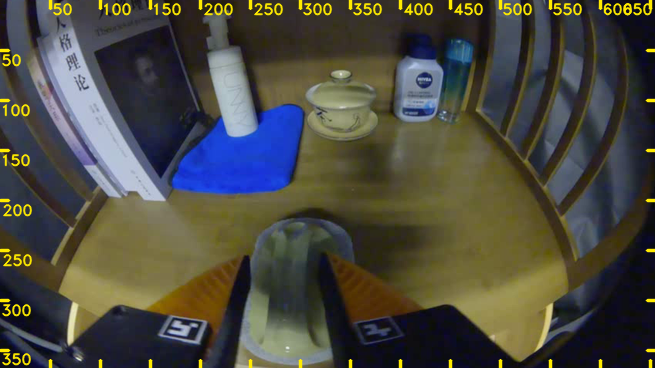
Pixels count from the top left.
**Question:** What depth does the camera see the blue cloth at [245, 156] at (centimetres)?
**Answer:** 25.4 cm

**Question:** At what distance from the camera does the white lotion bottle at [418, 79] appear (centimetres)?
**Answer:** 26.6 cm

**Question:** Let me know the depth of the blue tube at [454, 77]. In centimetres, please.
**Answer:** 26.5 cm

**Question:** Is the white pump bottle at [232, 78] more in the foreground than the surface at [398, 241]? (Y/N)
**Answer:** N

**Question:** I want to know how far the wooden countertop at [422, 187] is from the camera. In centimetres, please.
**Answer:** 24.0 cm

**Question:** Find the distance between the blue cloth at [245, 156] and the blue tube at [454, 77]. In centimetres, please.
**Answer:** 28.6 cm

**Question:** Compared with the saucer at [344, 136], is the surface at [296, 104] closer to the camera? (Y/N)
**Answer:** N

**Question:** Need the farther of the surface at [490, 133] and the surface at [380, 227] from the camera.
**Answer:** the surface at [490, 133]

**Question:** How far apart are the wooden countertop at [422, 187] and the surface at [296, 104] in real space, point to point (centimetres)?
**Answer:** 21.2 cm

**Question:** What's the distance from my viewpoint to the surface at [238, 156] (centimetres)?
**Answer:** 25.4 cm

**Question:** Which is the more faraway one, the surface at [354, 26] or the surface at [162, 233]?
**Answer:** the surface at [354, 26]

